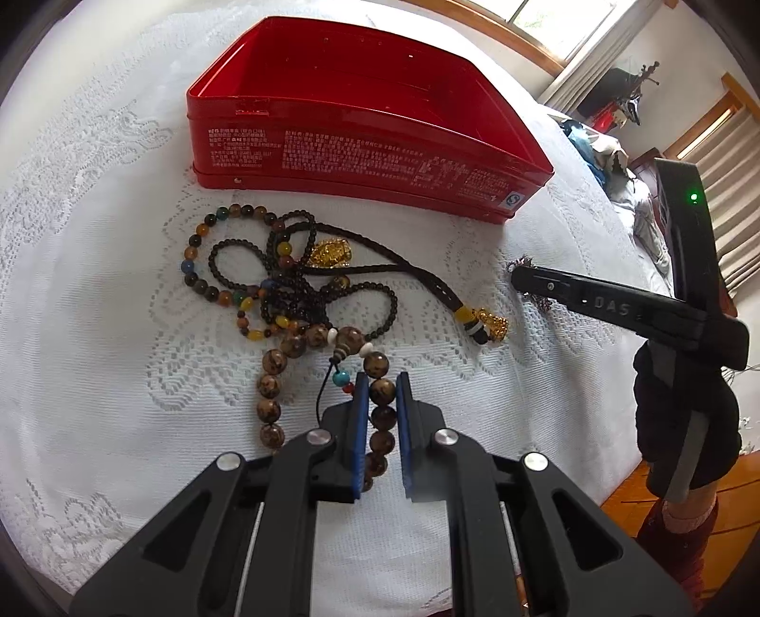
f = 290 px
Q1. What's the gold charm at (333, 251)'s width in centimeters? Roughly is fine. Tell me briefly.
A1. It's about 2cm across.

Q2. Report the depth value at the gold charm at (333, 251). [centimeters] Roughly is fine. Tell me briefly.
A2. Maybe 16cm.

Q3. Need depth of the red box from the camera. [centimeters] Roughly is fine. Tell me briefly.
A3. Estimated at 12cm.

